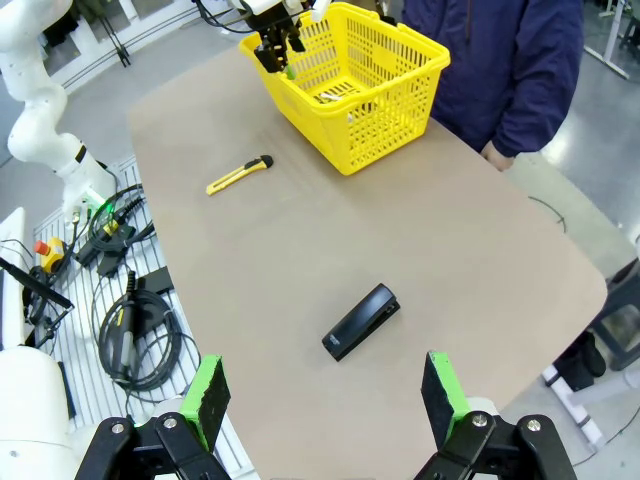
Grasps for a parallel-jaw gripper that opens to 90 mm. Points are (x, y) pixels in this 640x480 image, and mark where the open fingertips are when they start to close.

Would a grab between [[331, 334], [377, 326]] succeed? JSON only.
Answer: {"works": false, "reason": "too_narrow"}

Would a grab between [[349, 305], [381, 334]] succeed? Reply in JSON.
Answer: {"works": true}

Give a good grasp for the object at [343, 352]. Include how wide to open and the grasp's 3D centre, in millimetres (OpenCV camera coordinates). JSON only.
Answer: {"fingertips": [[336, 319], [388, 325]], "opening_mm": 71, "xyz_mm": [56, 100, 482]}

